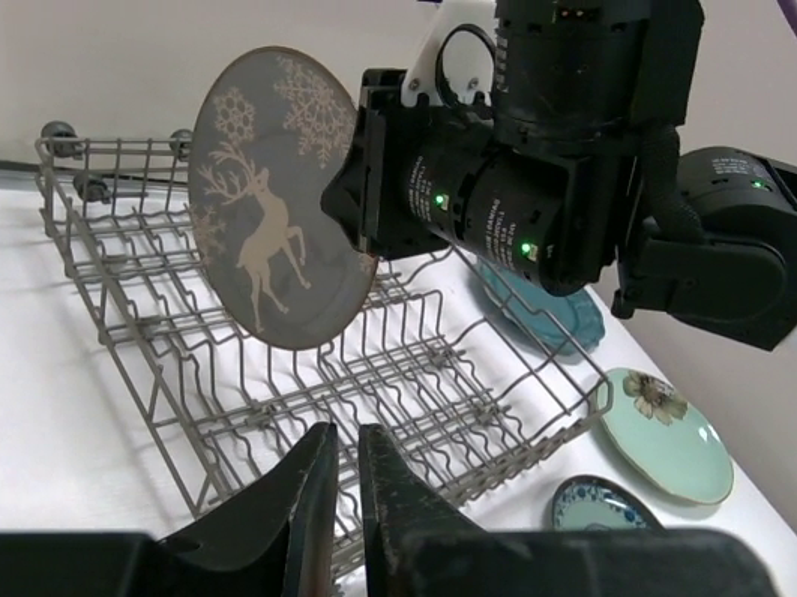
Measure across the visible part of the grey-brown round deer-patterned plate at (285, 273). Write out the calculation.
Physical size ≈ 20.7 cm
Edges: (258, 50), (298, 349)
Size in pixels = √((298 - 258)² + (349 - 50)²) = 302 px
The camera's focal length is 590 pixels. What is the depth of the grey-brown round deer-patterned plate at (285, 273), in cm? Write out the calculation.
Depth = focal length · physical size / size in pixels = 590 · 20.7 / 302 = 40.4 cm
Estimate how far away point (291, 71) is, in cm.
38.1
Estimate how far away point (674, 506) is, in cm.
66.2
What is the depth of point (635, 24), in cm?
20.1
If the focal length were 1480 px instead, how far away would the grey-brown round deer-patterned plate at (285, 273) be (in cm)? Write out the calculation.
Depth = focal length · physical size / size in pixels = 1480 · 20.7 / 302 = 101.4 cm
